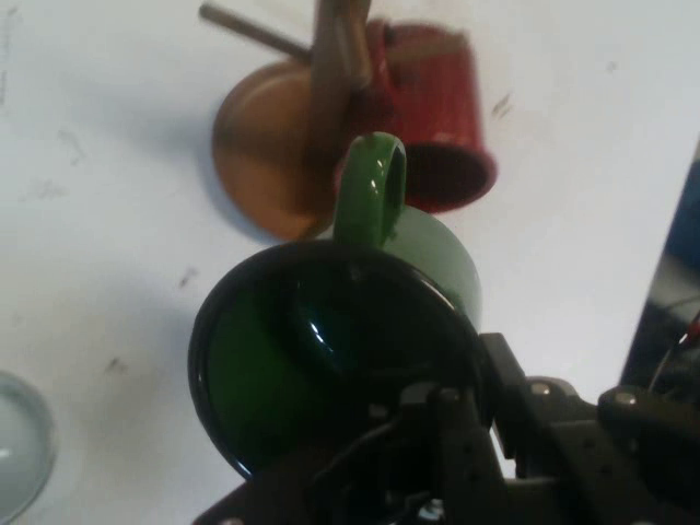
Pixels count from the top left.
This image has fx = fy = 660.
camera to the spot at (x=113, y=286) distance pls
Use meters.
0.425 m
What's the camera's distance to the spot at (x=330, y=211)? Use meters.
0.448 m
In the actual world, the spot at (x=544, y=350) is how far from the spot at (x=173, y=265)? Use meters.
0.253 m
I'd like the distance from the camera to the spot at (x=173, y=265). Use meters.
0.433 m
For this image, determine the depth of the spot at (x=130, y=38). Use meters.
0.467 m
